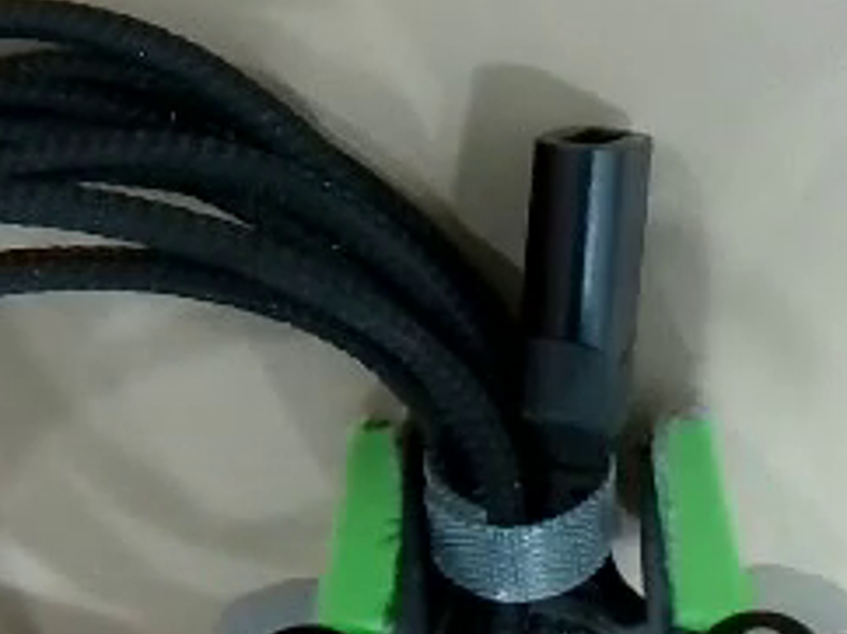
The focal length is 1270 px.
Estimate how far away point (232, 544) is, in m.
0.164
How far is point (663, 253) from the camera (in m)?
0.152
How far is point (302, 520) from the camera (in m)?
0.162
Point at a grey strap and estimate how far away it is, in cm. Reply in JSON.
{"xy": [537, 558], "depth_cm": 13.9}
